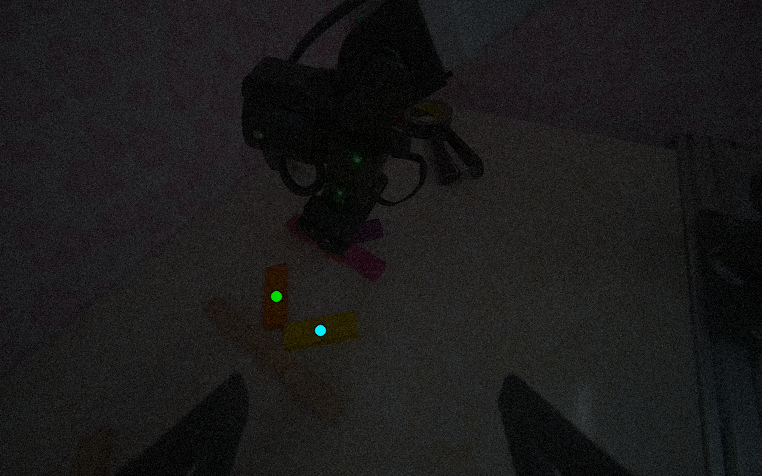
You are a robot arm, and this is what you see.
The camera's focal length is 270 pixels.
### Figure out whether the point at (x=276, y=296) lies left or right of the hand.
left

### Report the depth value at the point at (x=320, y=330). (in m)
0.328 meters

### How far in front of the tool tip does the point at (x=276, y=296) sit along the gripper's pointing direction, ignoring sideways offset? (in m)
0.227 meters

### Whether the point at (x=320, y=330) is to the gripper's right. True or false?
false

